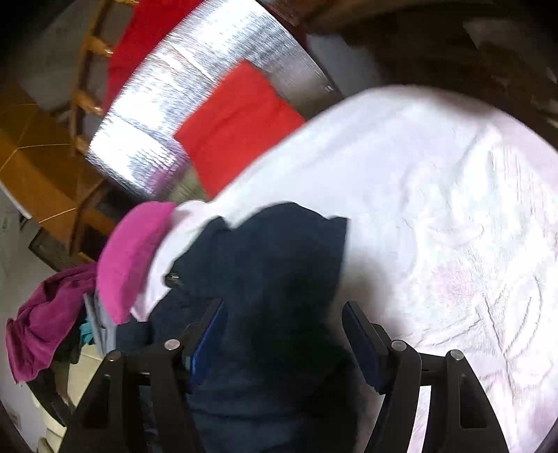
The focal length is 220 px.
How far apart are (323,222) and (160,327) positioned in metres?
0.392

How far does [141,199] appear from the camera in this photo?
888 millimetres

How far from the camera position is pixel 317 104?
0.680 m

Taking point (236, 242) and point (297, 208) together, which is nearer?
point (297, 208)

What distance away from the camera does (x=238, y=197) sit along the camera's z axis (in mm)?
477

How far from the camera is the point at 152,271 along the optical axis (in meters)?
0.530

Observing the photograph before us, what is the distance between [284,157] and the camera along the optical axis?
438 mm

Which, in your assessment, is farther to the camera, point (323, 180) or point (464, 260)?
point (323, 180)

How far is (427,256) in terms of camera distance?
153 millimetres

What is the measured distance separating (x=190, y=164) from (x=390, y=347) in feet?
3.161

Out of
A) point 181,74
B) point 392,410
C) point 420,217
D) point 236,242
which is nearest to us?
point 392,410

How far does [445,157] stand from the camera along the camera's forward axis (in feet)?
0.588

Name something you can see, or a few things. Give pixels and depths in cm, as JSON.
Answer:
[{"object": "jacket", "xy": [279, 251], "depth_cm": 21.6}, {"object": "bedspread", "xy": [436, 209], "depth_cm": 16.4}]

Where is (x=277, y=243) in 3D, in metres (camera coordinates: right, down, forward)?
(-0.005, -0.001, 0.226)

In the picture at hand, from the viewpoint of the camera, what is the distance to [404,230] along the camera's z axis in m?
0.180

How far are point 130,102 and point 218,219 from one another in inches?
29.60

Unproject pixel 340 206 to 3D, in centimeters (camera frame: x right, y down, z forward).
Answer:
(7.1, -4.6, 25.2)

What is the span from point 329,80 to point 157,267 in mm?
861
